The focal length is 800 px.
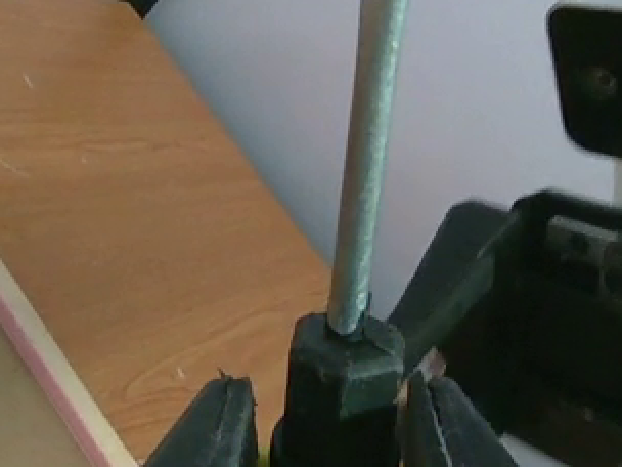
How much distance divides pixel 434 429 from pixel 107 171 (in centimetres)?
54.8

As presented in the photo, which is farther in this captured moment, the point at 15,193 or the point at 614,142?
the point at 15,193

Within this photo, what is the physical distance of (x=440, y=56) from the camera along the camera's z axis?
0.710 m

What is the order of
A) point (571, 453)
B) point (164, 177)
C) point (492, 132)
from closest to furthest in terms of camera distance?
point (571, 453) → point (164, 177) → point (492, 132)

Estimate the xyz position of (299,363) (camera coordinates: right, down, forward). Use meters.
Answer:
(-0.001, 0.013, 0.084)

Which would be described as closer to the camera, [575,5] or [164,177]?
[575,5]

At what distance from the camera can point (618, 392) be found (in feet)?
0.684

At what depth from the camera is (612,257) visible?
0.195 meters

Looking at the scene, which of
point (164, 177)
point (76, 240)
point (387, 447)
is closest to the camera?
point (387, 447)

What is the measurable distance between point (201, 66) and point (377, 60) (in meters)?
0.784

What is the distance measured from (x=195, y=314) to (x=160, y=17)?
41.9 cm

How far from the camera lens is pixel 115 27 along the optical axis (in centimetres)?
76.0

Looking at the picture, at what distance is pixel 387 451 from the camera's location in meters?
0.086

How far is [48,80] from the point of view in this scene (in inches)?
24.40

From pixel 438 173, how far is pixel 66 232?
0.344 m

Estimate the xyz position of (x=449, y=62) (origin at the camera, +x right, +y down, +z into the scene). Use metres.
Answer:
(0.124, -0.154, 0.708)

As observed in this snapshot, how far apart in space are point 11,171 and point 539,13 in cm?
44.2

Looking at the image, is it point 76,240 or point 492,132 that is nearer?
point 76,240

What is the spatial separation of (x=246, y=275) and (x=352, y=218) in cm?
55.5

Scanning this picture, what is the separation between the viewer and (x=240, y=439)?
84 millimetres

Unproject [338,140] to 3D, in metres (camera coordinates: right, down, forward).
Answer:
(0.026, -0.090, 0.765)

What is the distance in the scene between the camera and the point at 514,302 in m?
0.217

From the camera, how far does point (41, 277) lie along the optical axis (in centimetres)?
48.2
